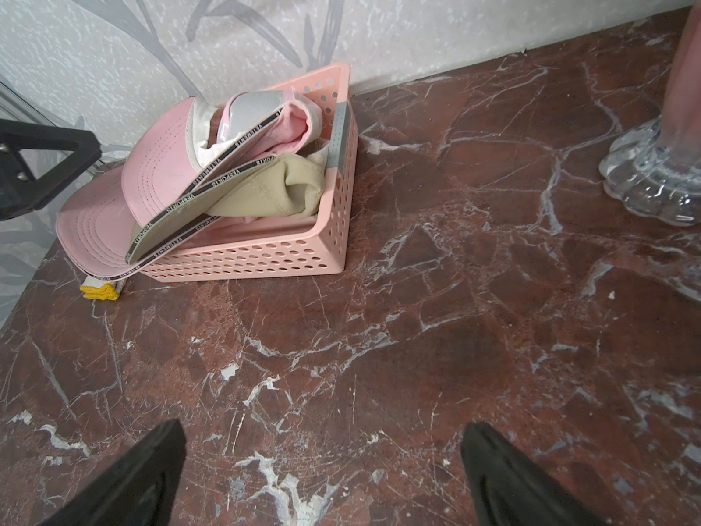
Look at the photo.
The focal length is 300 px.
the pink vase at (664, 161) in-plane end effector correction ... Right: 239 mm and up: 56 mm.
camera depth of the pink vase at (664, 161) ... 206 mm.
the basket at (270, 247) left/right of gripper ... Left.
